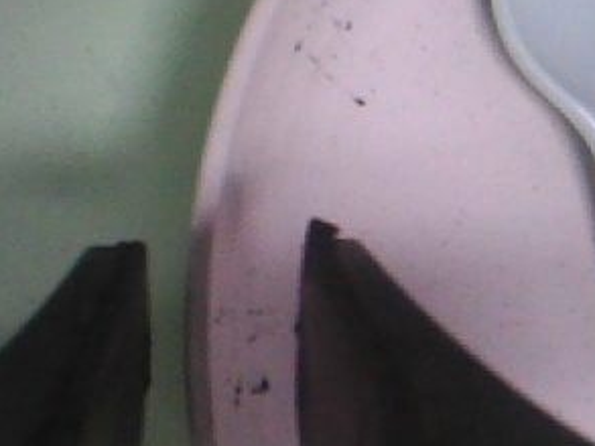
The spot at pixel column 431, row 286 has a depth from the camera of 0.17 m.
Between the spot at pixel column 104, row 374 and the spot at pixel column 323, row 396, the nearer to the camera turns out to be the spot at pixel column 104, row 374.
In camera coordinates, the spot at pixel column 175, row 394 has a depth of 0.15 m.
